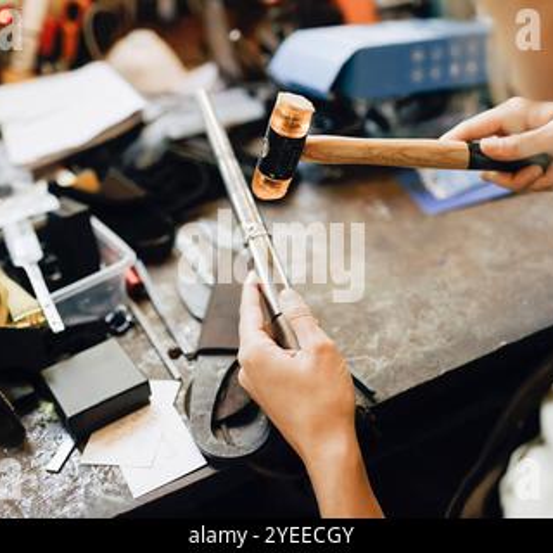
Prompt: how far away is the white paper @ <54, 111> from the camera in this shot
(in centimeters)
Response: Maybe 108.2 centimeters.

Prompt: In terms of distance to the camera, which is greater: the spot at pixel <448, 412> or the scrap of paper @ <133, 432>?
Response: The spot at pixel <448, 412> sits farther back.

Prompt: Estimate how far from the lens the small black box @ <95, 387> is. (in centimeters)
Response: Roughly 76.8 centimeters from the viewpoint.

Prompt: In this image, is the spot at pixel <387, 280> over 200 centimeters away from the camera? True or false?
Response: false

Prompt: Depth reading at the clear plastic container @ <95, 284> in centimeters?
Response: Its depth is about 85.6 centimeters.

